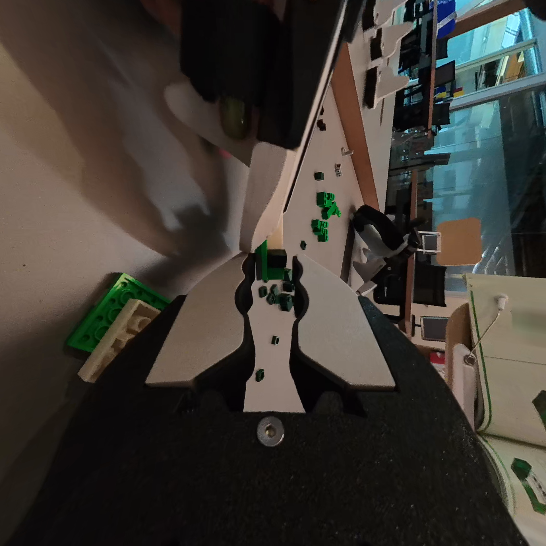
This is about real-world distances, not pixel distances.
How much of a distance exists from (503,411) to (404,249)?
24.3 centimetres

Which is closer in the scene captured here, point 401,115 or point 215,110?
point 215,110

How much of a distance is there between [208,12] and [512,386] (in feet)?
1.284

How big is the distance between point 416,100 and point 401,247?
12.553 feet

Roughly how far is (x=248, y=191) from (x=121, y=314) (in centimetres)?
7.3

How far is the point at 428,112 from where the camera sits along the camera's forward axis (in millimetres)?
2456

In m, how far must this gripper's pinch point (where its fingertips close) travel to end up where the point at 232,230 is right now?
0.041

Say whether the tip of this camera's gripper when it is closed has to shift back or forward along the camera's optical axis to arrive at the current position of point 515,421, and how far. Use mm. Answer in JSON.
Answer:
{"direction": "forward", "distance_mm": 101}

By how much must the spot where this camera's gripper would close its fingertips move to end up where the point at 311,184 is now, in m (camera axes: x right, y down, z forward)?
(0.046, -0.096, 0.131)

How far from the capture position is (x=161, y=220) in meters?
0.118

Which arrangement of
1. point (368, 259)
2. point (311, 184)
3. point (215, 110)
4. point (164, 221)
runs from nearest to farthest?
point (215, 110) < point (164, 221) < point (311, 184) < point (368, 259)

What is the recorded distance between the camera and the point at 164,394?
0.197 ft

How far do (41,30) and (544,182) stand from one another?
531.3 centimetres

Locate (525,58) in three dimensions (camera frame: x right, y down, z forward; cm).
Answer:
(465.3, -395.5, 422.8)

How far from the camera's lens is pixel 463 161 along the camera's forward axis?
401.8 cm

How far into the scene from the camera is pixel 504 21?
422.6cm

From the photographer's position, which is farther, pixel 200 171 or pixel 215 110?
pixel 200 171

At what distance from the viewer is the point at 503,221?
134.11 inches

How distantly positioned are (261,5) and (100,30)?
7.7cm

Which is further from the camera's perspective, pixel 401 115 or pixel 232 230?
pixel 401 115

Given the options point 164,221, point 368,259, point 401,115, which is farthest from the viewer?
point 401,115

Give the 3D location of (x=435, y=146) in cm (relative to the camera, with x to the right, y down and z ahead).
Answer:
(311.6, -243.4, 439.1)

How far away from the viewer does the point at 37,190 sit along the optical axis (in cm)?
8.0

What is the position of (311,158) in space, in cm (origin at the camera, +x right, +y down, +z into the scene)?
(4.6, -13.6, 27.1)

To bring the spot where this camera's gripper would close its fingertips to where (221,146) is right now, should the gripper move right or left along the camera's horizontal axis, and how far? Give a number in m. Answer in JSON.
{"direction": "left", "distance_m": 0.022}

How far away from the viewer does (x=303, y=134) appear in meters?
0.076

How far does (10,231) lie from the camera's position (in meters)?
0.075
